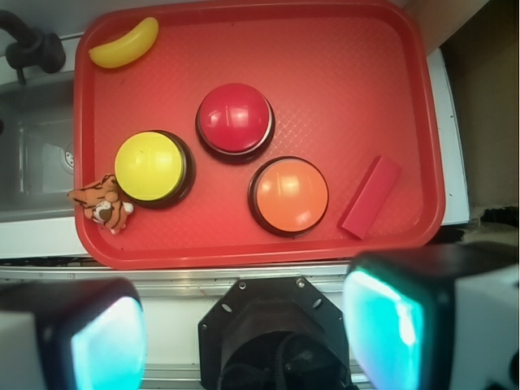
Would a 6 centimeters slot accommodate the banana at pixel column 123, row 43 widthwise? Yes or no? yes
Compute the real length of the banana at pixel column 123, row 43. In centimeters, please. Looks like 8.9 centimeters.
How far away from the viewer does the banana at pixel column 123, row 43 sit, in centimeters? I'd estimate 31.4 centimeters.
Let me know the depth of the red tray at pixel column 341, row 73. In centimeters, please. Its depth is about 33.6 centimeters.
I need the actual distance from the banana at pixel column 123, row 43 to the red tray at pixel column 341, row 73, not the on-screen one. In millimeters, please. Somewhere around 274 millimeters.
